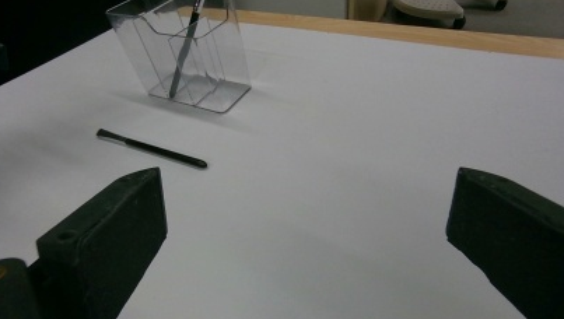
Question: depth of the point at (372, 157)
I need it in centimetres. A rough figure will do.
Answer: 26 centimetres

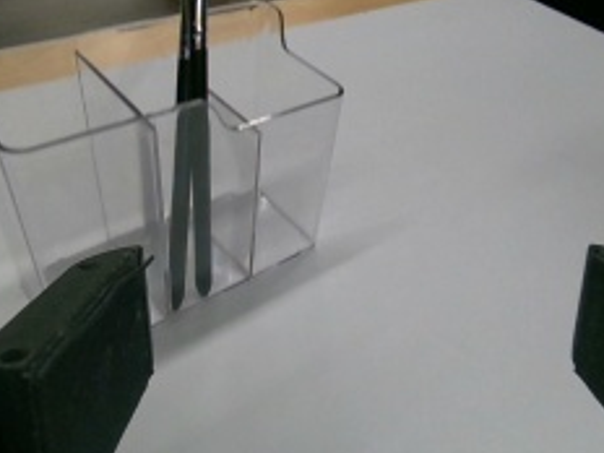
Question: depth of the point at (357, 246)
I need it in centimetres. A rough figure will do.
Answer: 29 centimetres

